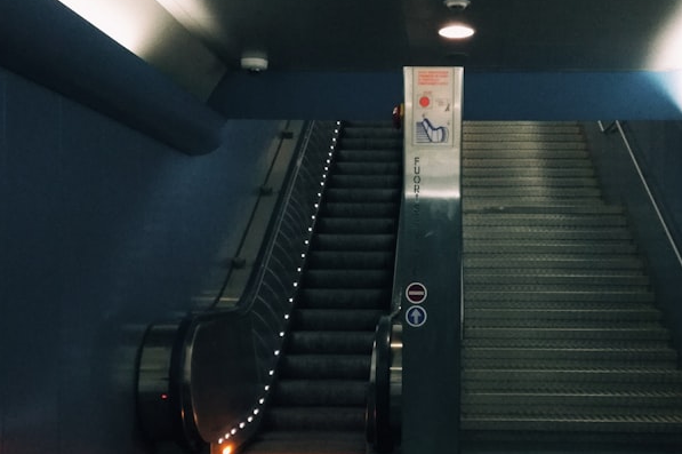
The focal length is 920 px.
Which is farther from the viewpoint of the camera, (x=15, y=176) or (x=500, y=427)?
(x=500, y=427)

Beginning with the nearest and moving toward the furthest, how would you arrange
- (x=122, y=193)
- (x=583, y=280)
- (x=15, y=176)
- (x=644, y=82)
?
(x=15, y=176) < (x=122, y=193) < (x=644, y=82) < (x=583, y=280)

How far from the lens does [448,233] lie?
3419mm

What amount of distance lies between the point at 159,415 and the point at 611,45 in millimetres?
4087

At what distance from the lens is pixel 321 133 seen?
39.1 ft

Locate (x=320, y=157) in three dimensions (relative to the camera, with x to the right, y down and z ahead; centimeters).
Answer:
(-24, -86, 1157)

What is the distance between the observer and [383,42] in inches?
259

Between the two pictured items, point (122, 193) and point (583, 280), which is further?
point (583, 280)

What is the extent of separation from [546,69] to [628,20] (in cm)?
139

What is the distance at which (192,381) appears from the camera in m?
6.30

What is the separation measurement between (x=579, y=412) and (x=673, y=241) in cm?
184

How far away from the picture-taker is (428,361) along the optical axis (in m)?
3.41

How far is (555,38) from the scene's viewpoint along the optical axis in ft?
20.9

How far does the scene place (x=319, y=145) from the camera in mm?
11663

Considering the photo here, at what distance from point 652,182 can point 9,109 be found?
6.43 metres

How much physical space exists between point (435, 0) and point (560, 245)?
184 inches

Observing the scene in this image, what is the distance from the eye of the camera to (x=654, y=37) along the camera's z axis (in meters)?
6.34

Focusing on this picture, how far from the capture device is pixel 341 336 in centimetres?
850

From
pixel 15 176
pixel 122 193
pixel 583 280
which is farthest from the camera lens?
pixel 583 280

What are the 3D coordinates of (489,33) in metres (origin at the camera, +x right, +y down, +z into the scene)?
(1.02, -1.32, 6.33)

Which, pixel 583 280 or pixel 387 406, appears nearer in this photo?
pixel 387 406

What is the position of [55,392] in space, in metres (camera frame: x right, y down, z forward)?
(-1.51, 0.88, 5.03)

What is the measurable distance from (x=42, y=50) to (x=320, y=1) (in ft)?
6.05
